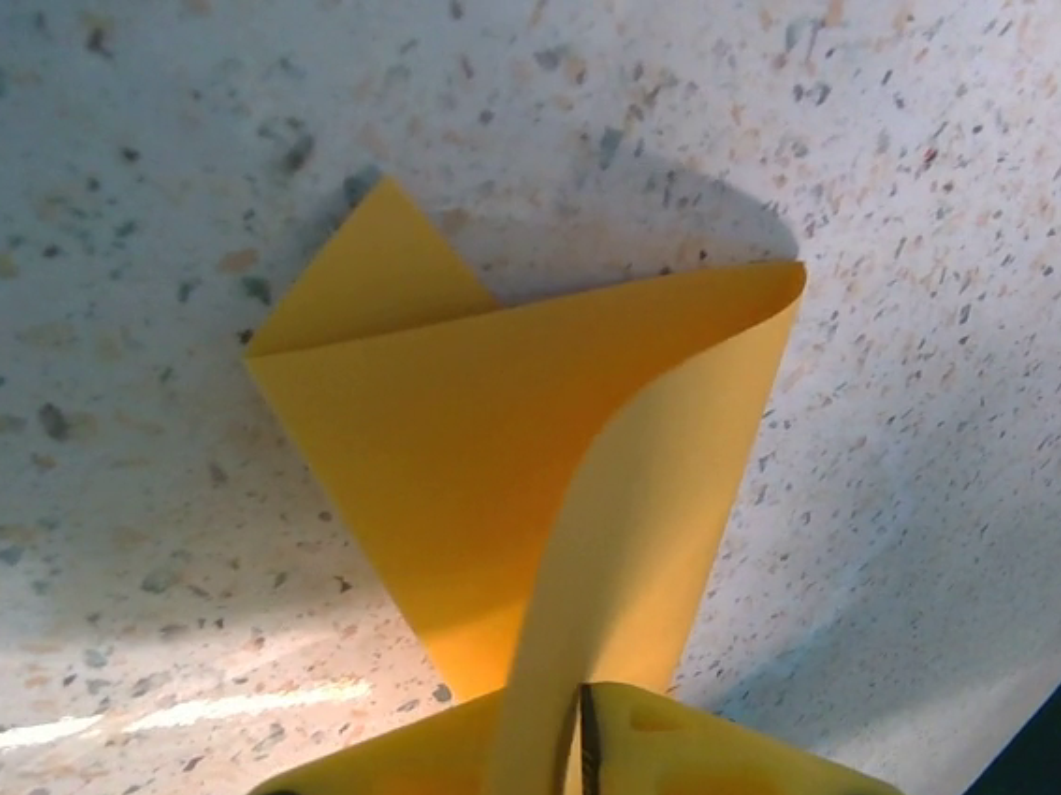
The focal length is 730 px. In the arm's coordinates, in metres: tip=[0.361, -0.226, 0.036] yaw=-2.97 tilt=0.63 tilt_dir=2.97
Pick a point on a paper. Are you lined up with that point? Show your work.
Paper: pixel (549, 449)
Where the gripper would land if lowered vertically: (491, 607)
Offset right in the picture: about 0.011 m
Offset up in the picture: about 0.024 m
Picture right, in the arm's axes = (cos(yaw), sin(yaw)) = (cos(-2.97), sin(-2.97)) = (-0.985, -0.171)
Picture up, in the arm's axes = (-sin(yaw), cos(yaw)) = (0.171, -0.985)
Move = offset right * picture right + offset up * picture up = 0.011 * (-0.985, -0.171) + 0.024 * (0.171, -0.985) = (-0.007, -0.026) m
Goal = tip + move = (0.361, -0.226) + (-0.007, -0.026) = (0.354, -0.252) m
Distance to move = sqrt((-0.007)^2 + (-0.026)^2) = 0.027 m
Lined up (within 0.02 m)? 0.027 >= 0.02, so no
